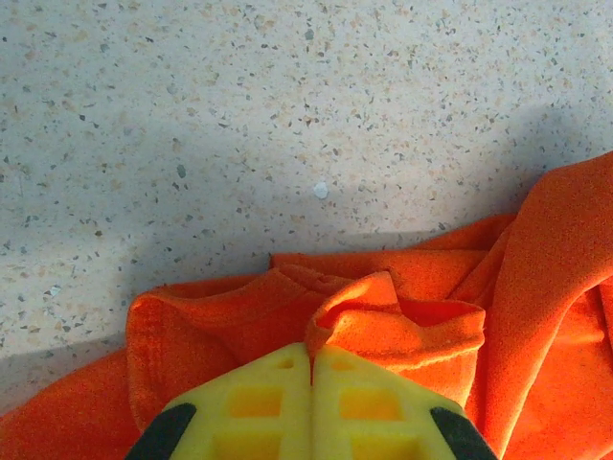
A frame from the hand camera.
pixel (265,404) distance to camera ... 2.8 inches.
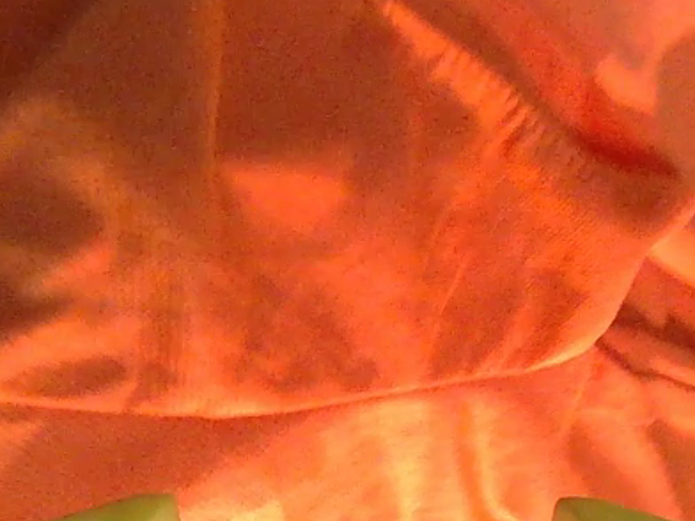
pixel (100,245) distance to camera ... 4.9 inches.
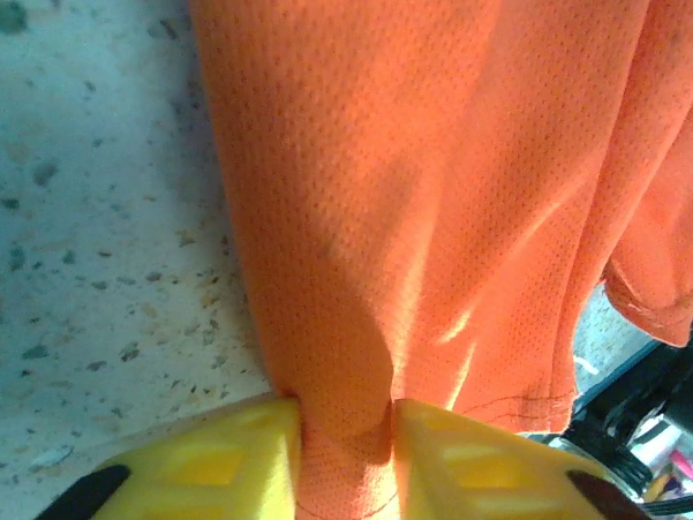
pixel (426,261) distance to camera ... 3.6 inches.
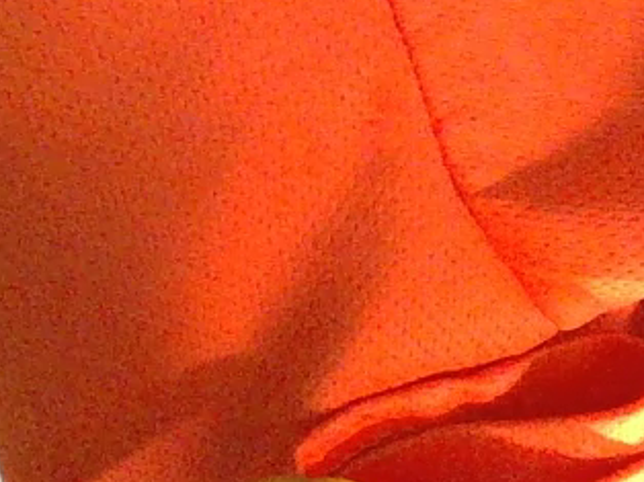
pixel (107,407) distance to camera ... 3.9 inches.
